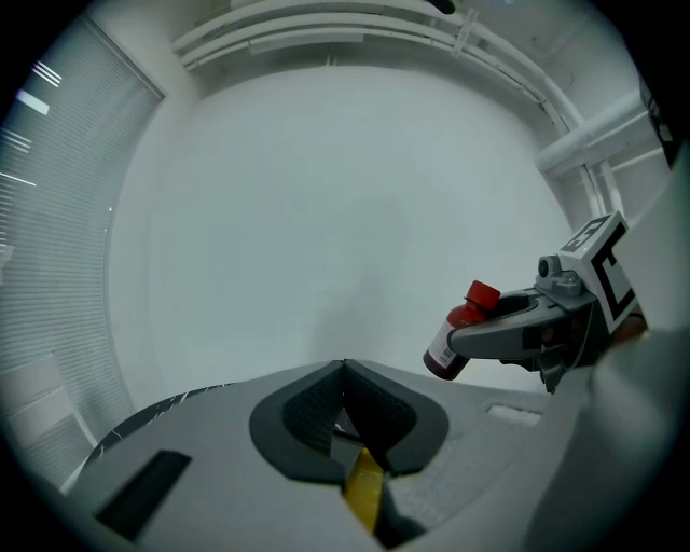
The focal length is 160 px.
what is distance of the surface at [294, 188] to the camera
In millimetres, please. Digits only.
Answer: 641
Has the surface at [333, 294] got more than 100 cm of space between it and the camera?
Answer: nope
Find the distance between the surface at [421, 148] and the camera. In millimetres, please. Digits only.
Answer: 644
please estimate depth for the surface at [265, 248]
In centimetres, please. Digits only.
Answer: 62.9
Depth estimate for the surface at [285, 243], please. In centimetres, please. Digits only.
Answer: 63.2
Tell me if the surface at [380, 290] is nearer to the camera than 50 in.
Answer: yep
